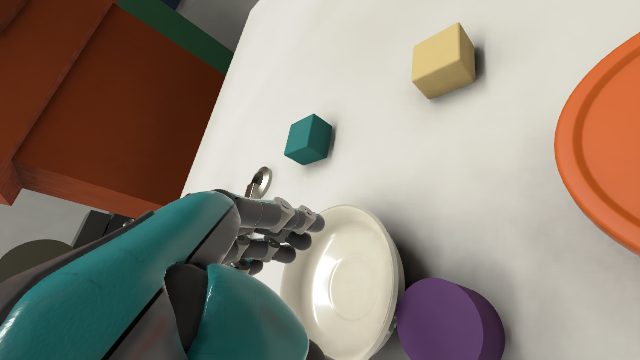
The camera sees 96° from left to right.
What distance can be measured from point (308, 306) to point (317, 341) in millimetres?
26

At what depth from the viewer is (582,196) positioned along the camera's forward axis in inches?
3.39

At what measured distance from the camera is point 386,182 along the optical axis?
216 mm

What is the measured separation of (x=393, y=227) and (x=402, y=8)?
226 mm

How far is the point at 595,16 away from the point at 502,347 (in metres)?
0.177

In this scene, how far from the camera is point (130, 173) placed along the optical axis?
3.006ft

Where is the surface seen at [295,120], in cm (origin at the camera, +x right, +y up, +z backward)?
(-3.1, 7.6, -36.4)

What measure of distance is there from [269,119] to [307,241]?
322 millimetres

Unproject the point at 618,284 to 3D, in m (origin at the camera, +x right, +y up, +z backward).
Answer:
(0.116, -0.041, -0.111)

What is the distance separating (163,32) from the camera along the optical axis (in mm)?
2071

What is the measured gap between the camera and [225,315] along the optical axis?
0.051 metres

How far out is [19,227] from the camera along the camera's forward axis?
2794 millimetres

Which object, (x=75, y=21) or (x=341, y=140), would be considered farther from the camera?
(x=75, y=21)

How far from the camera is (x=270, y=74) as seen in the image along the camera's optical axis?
501mm

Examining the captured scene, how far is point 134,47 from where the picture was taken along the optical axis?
3.246 feet

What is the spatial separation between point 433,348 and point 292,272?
114mm

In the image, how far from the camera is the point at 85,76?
2.887ft

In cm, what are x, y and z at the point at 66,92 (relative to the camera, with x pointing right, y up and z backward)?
(-74.5, 25.7, -84.2)

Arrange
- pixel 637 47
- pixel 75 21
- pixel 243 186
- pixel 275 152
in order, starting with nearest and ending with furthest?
pixel 637 47, pixel 275 152, pixel 243 186, pixel 75 21

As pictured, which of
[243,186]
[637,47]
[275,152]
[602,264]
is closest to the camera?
[637,47]

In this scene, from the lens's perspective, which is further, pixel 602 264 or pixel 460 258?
pixel 460 258

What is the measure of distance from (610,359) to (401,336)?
0.076 m

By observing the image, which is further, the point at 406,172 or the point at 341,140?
the point at 341,140
